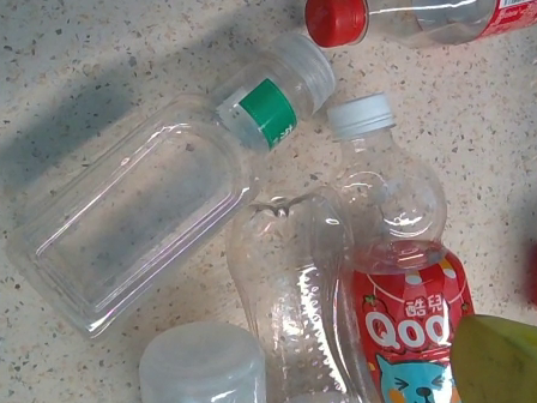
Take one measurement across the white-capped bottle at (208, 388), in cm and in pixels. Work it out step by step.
True size ≈ 5.4 cm
Edges: (140, 388), (265, 388)
Apparent size = 265 − 140 = 125 px
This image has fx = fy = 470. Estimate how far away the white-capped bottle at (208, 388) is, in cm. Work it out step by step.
Depth = focal length × true size / apparent size = 470 × 5.4 / 125 = 20.3 cm
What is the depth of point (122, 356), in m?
0.238
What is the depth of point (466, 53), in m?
0.291
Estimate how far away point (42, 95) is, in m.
0.231
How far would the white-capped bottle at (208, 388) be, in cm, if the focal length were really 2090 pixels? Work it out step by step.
Depth = focal length × true size / apparent size = 2090 × 5.4 / 125 = 90.3 cm
